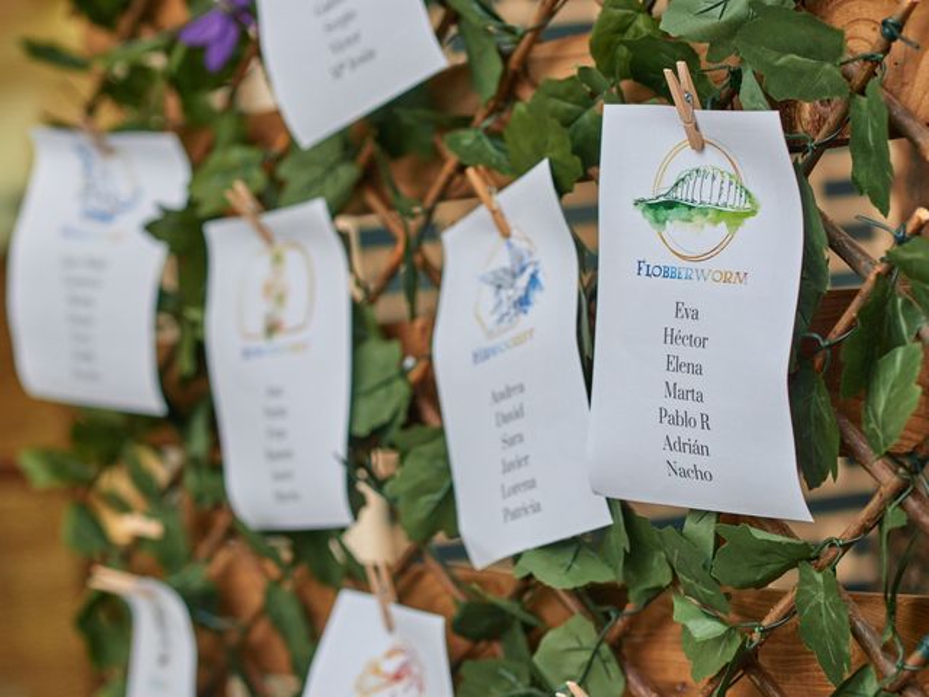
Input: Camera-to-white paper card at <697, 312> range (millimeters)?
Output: 741
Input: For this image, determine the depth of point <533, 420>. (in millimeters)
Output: 828
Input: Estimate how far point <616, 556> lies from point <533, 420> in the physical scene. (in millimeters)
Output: 66
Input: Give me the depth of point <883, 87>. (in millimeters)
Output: 714
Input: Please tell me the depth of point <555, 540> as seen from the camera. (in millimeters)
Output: 828
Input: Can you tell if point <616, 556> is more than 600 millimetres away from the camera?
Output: yes
